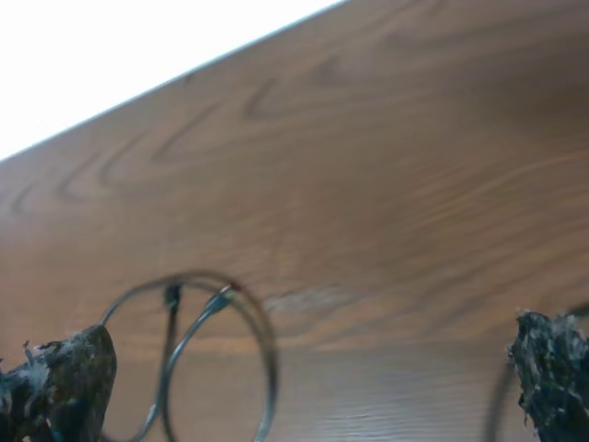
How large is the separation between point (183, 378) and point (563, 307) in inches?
13.67

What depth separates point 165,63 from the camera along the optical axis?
497 millimetres

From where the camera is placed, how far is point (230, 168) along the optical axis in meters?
0.45

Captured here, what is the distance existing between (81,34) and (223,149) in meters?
0.20

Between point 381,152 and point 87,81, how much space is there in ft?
1.31

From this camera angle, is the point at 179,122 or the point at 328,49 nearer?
the point at 328,49

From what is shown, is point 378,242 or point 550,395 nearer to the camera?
point 550,395

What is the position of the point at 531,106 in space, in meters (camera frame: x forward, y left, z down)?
(0.311, -0.190, -0.092)

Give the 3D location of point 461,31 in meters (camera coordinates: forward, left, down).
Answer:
(0.355, -0.152, -0.172)

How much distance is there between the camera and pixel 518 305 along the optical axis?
0.28 metres

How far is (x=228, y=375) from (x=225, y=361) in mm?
13

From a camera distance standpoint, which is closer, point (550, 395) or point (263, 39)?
point (550, 395)

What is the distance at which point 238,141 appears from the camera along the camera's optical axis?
45.4 cm

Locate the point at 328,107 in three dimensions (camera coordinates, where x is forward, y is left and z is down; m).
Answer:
(0.406, -0.035, -0.116)

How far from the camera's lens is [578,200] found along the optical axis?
281 millimetres

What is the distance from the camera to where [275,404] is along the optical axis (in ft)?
1.17

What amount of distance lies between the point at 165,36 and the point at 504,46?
1.162ft

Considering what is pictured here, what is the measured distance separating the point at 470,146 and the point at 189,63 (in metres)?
0.35

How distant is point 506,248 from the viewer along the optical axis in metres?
0.30

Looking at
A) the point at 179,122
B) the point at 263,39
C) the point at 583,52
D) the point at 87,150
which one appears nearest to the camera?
the point at 583,52

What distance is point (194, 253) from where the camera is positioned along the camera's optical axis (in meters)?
0.45

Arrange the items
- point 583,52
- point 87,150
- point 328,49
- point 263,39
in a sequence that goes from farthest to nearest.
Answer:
point 87,150
point 263,39
point 328,49
point 583,52

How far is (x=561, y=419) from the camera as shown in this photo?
0.08 meters
